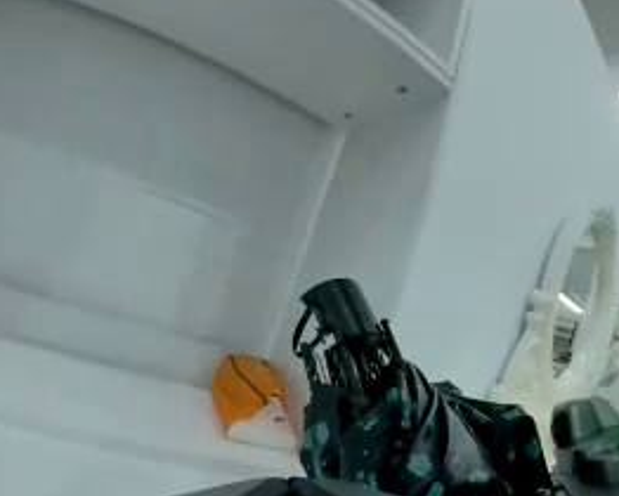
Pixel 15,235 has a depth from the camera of 42.8 cm.
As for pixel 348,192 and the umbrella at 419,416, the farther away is pixel 348,192.
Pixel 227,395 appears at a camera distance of 44.1 cm.
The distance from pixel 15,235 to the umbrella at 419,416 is 56.8 cm.
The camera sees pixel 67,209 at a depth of 46.6 cm.
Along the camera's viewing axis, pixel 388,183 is 50.3 cm out.
